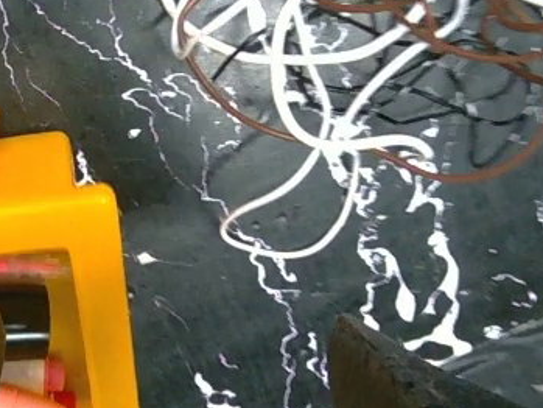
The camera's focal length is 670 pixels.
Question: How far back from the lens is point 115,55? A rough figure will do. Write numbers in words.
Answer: One hundred ninety-one millimetres.

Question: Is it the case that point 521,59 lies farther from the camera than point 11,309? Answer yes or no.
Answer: Yes.

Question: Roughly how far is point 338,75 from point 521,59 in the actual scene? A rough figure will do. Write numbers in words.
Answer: Sixty-two millimetres.

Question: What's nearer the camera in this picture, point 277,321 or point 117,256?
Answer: Point 117,256.

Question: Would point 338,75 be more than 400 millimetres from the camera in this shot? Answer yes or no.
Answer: No.

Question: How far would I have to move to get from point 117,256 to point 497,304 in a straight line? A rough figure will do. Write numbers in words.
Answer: One hundred eighty-two millimetres.

